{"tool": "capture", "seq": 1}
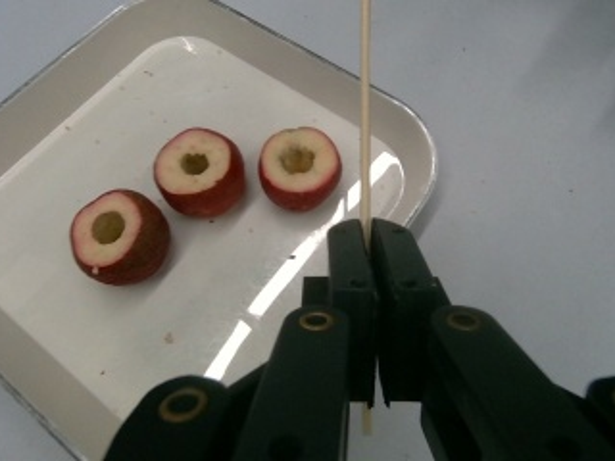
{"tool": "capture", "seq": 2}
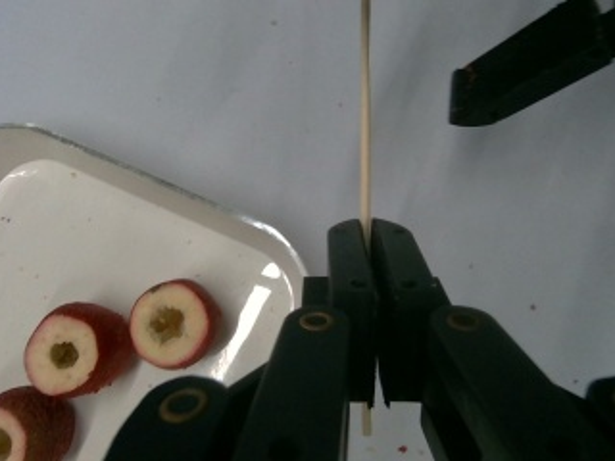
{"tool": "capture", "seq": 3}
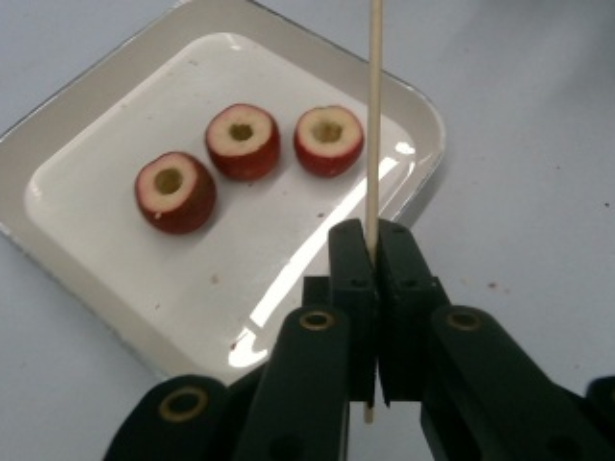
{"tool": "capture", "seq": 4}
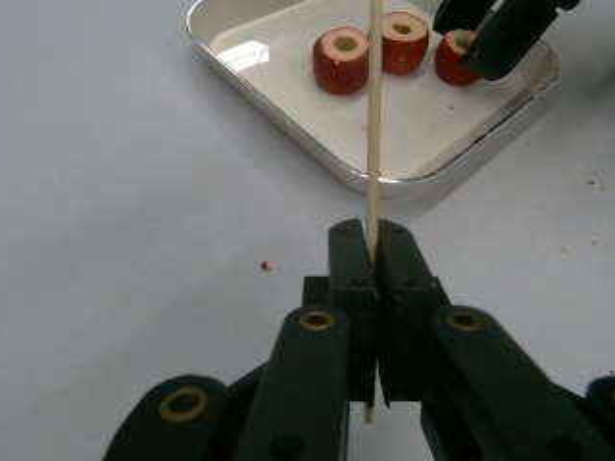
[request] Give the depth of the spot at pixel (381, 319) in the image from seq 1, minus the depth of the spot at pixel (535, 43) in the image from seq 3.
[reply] -134 mm
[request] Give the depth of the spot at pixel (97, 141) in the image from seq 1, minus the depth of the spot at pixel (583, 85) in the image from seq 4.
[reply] -58 mm
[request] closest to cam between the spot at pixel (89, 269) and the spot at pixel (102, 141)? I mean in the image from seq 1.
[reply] the spot at pixel (89, 269)
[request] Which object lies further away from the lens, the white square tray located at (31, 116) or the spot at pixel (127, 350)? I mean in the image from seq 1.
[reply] the white square tray located at (31, 116)
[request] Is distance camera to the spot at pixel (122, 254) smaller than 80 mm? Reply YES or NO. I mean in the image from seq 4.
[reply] NO
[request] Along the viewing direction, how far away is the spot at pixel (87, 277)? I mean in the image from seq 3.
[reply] about 163 mm
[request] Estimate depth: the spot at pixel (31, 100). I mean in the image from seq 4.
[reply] about 188 mm
